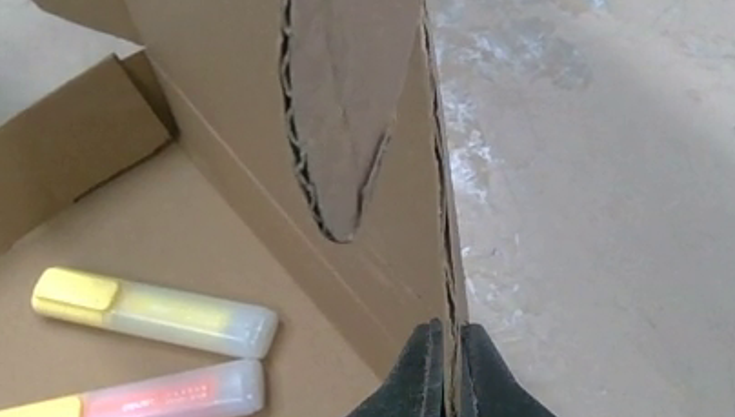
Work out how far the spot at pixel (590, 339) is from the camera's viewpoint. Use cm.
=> 35
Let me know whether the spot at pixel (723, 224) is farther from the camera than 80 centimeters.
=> Nope
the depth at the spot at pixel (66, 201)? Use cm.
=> 42
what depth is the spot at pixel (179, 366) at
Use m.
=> 0.36
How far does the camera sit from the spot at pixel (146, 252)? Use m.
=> 0.40
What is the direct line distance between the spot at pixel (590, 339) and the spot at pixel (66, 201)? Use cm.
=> 27
